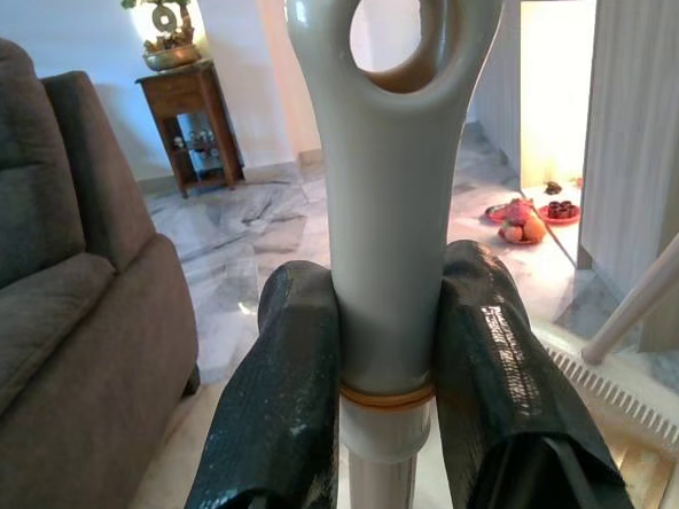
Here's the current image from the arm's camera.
Of the broom handle seen at x=389, y=214 and the point at x=623, y=185, the more distant from the viewpoint is the point at x=623, y=185.
The point at x=110, y=461 appears at a camera distance of 32.4 in.
Along the camera's viewing axis, the point at x=633, y=112 is 39.3 in out.
Measured from the camera, the point at x=82, y=79 is 36.5 in away.
The distance between the lens and the point at x=64, y=185 is 33.8 in.
